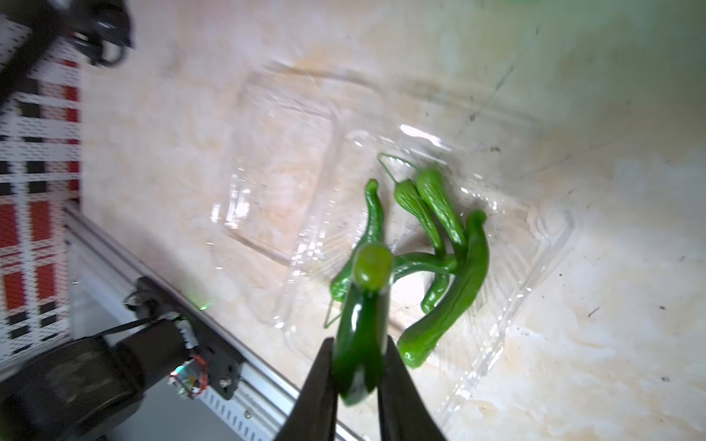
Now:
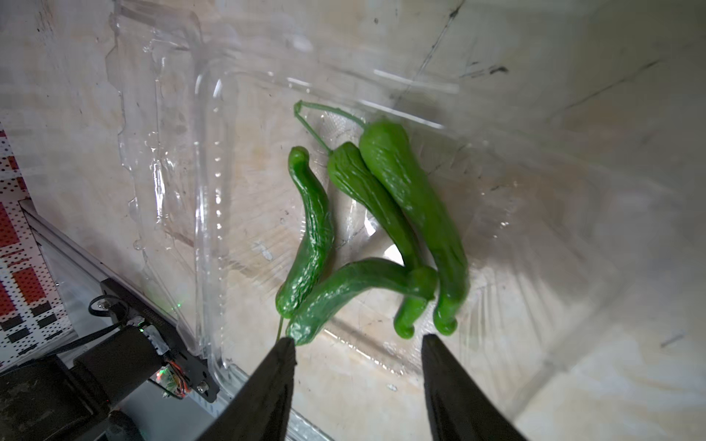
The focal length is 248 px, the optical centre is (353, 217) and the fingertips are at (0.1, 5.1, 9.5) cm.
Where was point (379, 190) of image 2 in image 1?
[425, 208]
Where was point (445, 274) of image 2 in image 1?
[462, 259]
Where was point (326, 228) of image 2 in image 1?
[380, 233]
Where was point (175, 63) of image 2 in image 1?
[280, 114]
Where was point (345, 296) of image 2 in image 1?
[397, 276]
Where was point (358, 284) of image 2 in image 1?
[405, 269]
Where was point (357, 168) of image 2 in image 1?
[414, 194]
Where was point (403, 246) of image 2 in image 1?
[437, 242]
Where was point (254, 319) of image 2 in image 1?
[297, 311]
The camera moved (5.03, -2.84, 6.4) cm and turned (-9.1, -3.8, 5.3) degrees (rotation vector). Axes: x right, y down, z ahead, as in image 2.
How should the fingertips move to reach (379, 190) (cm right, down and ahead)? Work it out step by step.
In image 1: (425, 208)
Lens distortion: small
Without the rotation = (425, 208) rotated by (9.1, 3.8, -5.3) degrees = (442, 160)
Shift in x = 442 − 379 = 63 px
Pixels from centre = 442 − 353 = 89 px
Depth = (focal length × move right − pixels from centre × move ahead) / shift = (248 × 5.03 − 89 × 6.4) / 63 = (1247.44 − 569.6) / 63 = 677.84 / 63 = 10.8 cm
Right of the camera = (x − centre x) × depth / focal length = (379 − 353) × 10.8 / 248 = 1.1 cm
Down from the camera = (y − centre y) × depth / focal length = (190 − 217) × 10.8 / 248 = -1.2 cm
Offset = (right, down, depth) − fingertips = (1.1, -1.2, 10.8) − (0.1, 5.1, 9.5) = (1.0, -6.3, 1.3) cm
Between the fingers? no
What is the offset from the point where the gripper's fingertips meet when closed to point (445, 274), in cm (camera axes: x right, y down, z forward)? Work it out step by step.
In image 1: (462, 259)
Lens distortion: small
Without the rotation = (462, 259) rotated by (9.1, 3.8, -5.3) degrees = (483, 209)
Shift in y = 209 − 274 = -65 px
Pixels from centre = 209 − 217 = -8 px
Depth = (focal length × move down − pixels from centre × move ahead) / shift = (248 × (-2.84) − (-8) × 6.4) / (-65) = (-704.32 − (-51.2)) / (-65) = -653.12 / (-65) = 10.0 cm
Right of the camera ≈ 3.7 cm
Down from the camera ≈ 2.1 cm
Offset = (right, down, depth) − fingertips = (3.7, 2.1, 10.0) − (0.1, 5.1, 9.5) = (3.6, -3.0, 0.5) cm
Between the fingers? no
